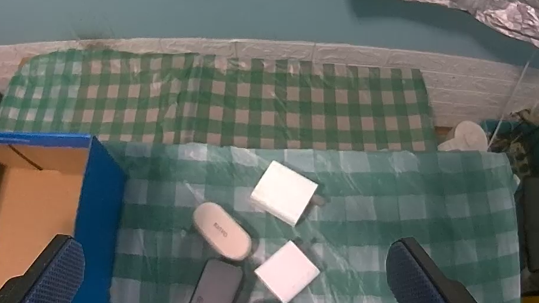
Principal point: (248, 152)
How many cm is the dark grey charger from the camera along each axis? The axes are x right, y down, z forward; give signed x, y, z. (-1.9, 14.8, 32.6)
